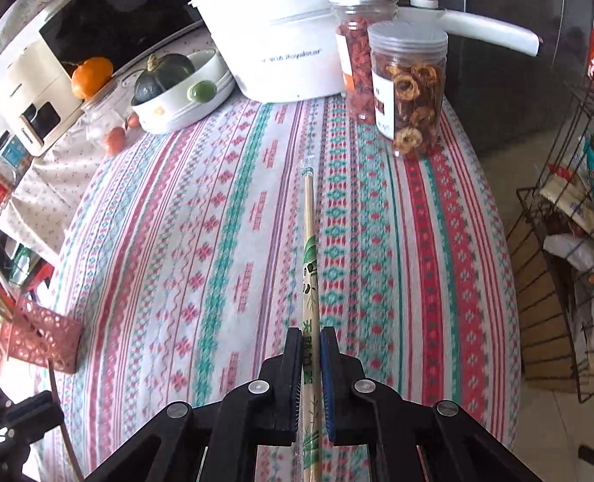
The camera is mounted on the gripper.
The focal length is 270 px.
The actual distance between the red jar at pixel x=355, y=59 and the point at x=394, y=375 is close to 25.2 cm.
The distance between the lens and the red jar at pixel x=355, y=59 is 19.3 cm.
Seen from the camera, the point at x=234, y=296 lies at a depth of 20.0 cm.
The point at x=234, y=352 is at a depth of 17.7 cm.
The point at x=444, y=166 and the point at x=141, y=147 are 43.3 cm apart.
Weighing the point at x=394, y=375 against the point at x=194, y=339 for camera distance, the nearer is the point at x=394, y=375.
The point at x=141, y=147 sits 37.3 cm from the camera.
